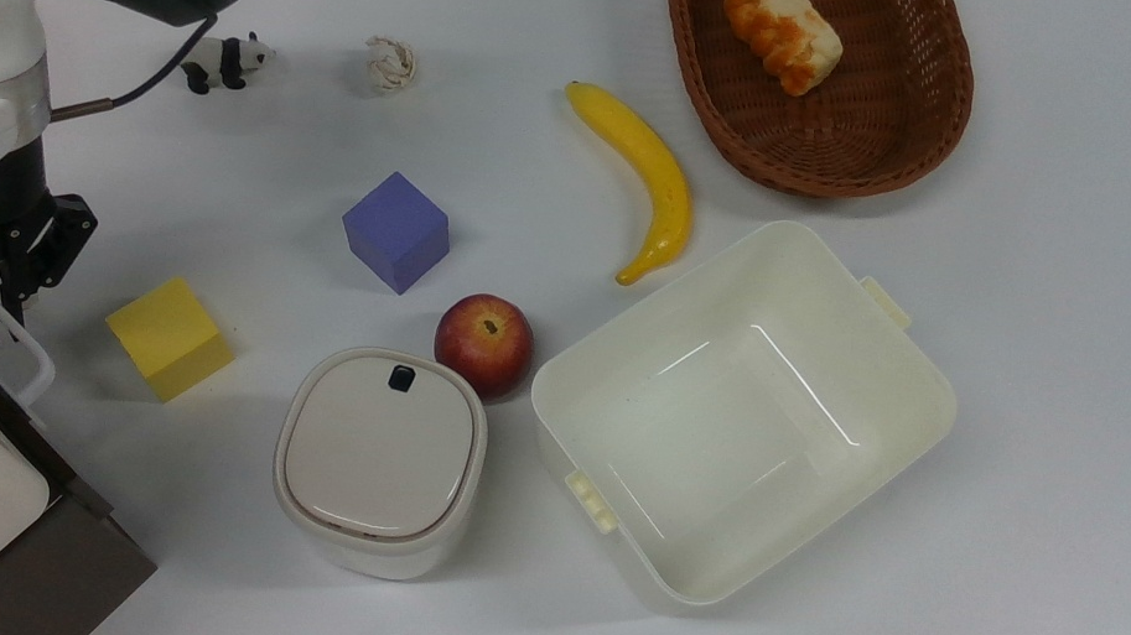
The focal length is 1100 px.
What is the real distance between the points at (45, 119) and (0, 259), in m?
0.12
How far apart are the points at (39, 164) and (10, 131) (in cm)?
5.5
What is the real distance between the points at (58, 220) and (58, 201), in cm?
1.3
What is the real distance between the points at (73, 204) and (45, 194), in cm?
3.1
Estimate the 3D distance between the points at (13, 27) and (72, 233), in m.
0.18
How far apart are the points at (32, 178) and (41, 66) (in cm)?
7.5
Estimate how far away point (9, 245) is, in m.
0.68
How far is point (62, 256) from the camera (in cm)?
71.8
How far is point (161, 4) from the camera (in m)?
0.60
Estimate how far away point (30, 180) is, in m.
0.64
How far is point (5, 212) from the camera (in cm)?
63.6
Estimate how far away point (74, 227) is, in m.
0.71
